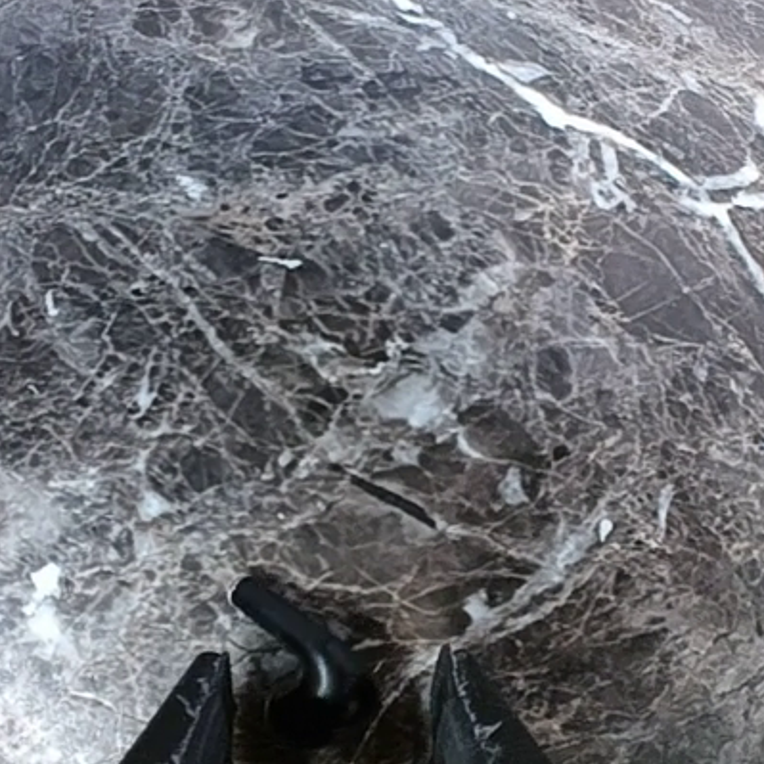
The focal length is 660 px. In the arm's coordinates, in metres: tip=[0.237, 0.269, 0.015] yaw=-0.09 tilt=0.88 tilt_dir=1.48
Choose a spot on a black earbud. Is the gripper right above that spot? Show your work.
Black earbud: at (334, 696)
Going straight down, the gripper lands at: (332, 679)
Error right in the picture: about 0.000 m
Error up in the picture: about -0.003 m
Picture right, in the arm's axes = (cos(yaw), sin(yaw)) = (cos(-0.09), sin(-0.09)) = (0.996, -0.090)
Picture up, in the arm's axes = (-sin(yaw), cos(yaw)) = (0.090, 0.996)
Move = error right * picture right + error up * picture up = 0.000 * (0.996, -0.090) + (-0.003) * (0.090, 0.996) = (0.000, -0.003) m
Target = tip + move = (0.237, 0.269) + (0.000, -0.003) = (0.237, 0.266) m
Length of the move = sqrt(0.000^2 + (-0.003)^2) = 0.003 m
Lined up (within 0.02 m)? 0.003 < 0.02, so yes
